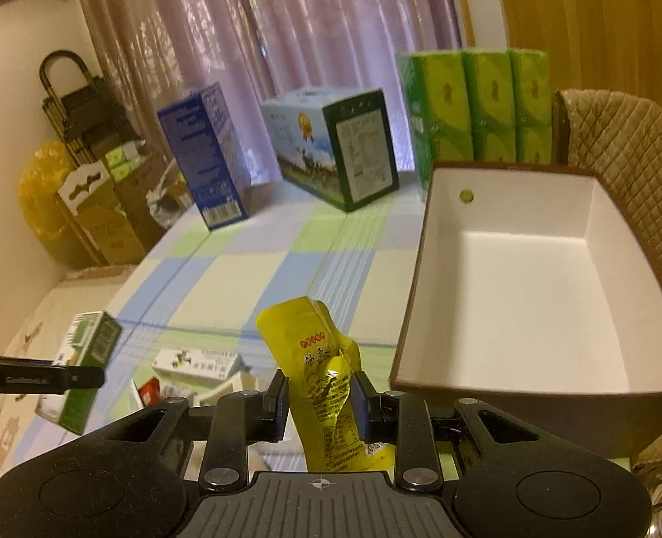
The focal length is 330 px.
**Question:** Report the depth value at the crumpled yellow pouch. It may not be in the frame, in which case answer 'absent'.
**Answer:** 13.3 cm

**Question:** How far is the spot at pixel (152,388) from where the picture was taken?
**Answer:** 35.6 cm

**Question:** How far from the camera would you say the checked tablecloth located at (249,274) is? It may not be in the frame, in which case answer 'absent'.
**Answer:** 53.6 cm

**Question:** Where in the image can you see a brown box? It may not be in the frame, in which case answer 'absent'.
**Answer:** (521,297)

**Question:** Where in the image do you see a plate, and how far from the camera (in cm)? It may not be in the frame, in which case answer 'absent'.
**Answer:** absent

